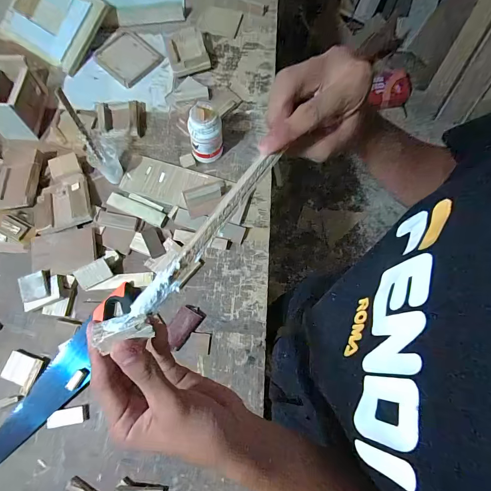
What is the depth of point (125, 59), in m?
0.848
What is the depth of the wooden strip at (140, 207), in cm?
74.5
